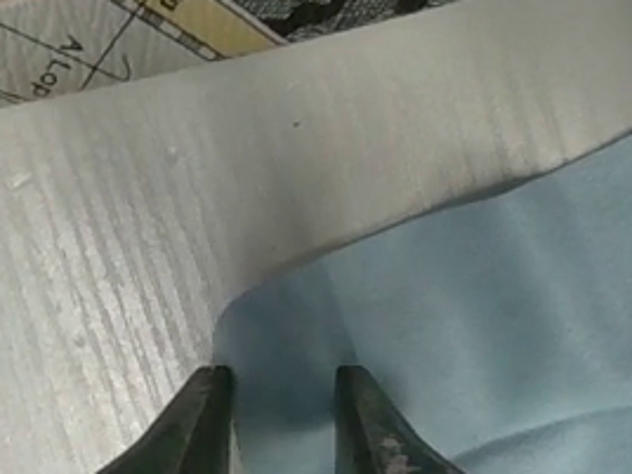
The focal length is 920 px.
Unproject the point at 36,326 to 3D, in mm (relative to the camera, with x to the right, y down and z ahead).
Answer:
(-46, 15, 150)

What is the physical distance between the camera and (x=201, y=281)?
148 mm

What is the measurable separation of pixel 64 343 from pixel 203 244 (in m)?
0.03

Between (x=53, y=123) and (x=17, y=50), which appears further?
(x=53, y=123)

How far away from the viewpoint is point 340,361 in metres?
0.15

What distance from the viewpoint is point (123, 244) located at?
14.8 centimetres

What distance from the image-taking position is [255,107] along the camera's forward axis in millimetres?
145

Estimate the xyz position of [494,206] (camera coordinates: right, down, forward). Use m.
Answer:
(0.028, -0.005, 0.146)

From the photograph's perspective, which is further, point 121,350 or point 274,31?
point 121,350

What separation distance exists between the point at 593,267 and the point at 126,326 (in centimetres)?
7.6

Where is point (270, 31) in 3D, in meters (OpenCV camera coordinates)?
(-0.005, -0.021, 0.096)

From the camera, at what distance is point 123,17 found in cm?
9.3

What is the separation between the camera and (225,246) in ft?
0.48

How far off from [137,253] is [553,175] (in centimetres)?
6.7

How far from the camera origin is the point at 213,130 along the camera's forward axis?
0.477 feet

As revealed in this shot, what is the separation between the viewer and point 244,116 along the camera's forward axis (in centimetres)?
14.5

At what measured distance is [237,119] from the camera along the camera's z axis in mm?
145

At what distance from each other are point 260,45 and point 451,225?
2.33 inches

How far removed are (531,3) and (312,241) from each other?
0.163ft
